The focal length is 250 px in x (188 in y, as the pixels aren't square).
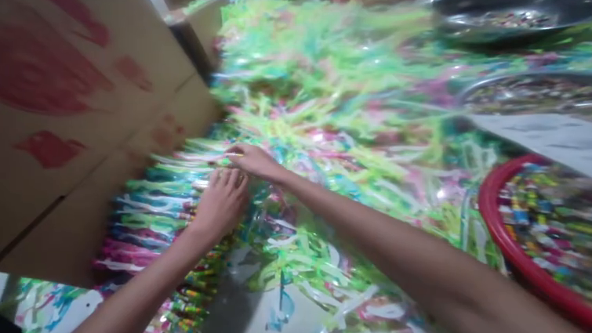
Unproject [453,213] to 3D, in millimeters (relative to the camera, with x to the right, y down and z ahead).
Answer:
(230, 88, 478)

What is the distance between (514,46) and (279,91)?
2.213 ft

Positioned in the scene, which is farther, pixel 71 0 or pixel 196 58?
pixel 196 58

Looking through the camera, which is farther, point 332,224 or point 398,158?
point 398,158

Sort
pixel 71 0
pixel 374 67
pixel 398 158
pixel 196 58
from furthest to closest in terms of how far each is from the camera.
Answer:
pixel 374 67
pixel 196 58
pixel 398 158
pixel 71 0

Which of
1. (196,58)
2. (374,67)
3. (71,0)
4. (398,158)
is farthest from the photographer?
(374,67)

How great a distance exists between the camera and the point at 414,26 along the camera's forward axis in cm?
91.8

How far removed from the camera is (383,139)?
24.07 inches

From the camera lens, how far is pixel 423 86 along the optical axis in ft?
2.190

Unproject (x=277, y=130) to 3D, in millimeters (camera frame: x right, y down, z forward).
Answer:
(-51, -135, 696)

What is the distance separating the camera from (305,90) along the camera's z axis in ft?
2.462

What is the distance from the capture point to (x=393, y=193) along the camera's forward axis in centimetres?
53.7

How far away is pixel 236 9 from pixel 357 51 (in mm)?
527

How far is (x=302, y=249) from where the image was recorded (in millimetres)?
485

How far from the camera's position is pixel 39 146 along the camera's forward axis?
0.956 feet

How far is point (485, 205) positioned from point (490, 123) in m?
0.248

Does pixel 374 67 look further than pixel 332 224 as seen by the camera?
Yes

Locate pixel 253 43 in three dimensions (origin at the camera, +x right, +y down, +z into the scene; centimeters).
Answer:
(-13.2, -54.0, 74.7)

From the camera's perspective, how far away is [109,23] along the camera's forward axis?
0.359 m

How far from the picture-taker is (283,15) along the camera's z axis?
759 mm

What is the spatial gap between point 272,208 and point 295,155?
18.6 centimetres

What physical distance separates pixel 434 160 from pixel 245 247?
41.9 cm

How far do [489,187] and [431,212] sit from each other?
3.52 inches
